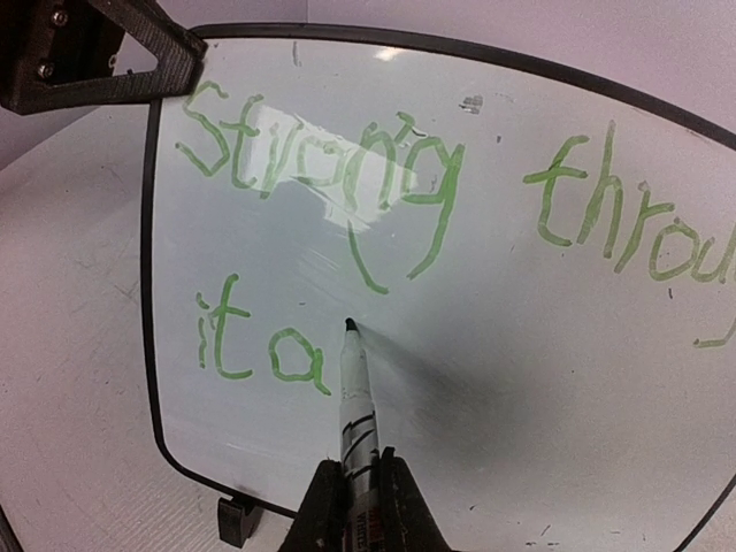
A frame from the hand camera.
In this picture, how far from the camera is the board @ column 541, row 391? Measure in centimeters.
Roughly 13.1 cm from the viewpoint.
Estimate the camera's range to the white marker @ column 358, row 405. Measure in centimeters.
It's roughly 10.5 cm from the lens.
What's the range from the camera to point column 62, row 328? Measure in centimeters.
It's about 25.5 cm away.
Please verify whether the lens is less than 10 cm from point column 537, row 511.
No
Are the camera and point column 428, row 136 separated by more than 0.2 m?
No
